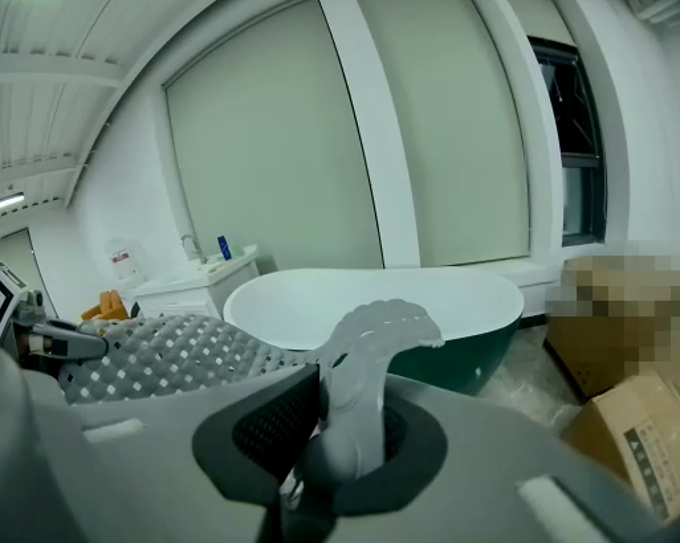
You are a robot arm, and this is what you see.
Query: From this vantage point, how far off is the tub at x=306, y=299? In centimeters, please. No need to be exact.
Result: It's about 112 centimeters away.
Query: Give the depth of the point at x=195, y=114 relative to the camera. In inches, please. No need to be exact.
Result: 43 inches or so.
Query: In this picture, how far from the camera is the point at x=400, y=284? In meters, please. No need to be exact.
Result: About 1.04 meters from the camera.
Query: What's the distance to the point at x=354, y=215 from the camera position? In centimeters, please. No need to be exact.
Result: It's 120 centimeters away.
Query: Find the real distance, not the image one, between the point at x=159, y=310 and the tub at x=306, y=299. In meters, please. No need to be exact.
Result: Close to 0.98 meters.
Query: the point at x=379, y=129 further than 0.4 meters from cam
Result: yes
